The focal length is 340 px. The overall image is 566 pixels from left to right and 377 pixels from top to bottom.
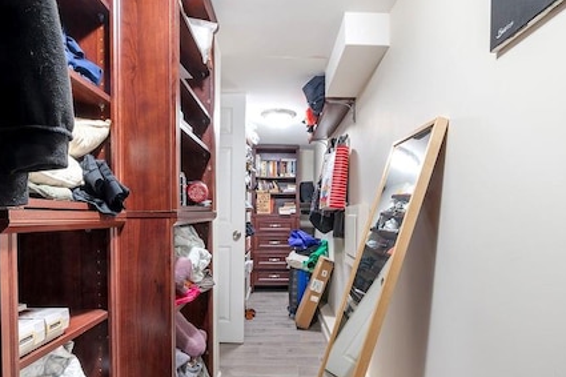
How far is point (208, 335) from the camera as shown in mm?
1869

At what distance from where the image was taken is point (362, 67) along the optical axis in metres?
2.22

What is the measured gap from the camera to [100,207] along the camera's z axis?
0.97 metres

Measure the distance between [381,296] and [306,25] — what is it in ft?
5.38

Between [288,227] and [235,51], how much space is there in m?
3.17

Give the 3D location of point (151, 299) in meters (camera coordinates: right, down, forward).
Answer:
(-0.45, 0.38, 1.12)

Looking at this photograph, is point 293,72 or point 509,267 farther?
point 293,72

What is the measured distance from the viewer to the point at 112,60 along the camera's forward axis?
3.72ft

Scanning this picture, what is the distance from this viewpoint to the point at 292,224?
517 cm

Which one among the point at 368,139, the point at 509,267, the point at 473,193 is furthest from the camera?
the point at 368,139

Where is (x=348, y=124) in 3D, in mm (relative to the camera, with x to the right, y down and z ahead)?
(585, -546, 3078)

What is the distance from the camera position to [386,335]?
5.78 feet

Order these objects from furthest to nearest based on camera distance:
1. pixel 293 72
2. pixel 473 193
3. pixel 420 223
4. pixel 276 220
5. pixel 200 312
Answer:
pixel 276 220, pixel 293 72, pixel 200 312, pixel 420 223, pixel 473 193

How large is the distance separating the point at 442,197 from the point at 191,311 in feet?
4.73

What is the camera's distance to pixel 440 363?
3.81ft

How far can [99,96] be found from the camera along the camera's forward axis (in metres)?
1.05

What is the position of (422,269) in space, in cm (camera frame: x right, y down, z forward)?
(58, 34, 136)

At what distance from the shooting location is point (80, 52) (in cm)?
100

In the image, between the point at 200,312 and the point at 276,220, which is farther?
the point at 276,220

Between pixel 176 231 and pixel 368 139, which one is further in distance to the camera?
pixel 368 139

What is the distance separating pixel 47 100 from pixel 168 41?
2.76 ft

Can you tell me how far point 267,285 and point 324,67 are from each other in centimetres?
344

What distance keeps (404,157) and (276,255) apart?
383 cm
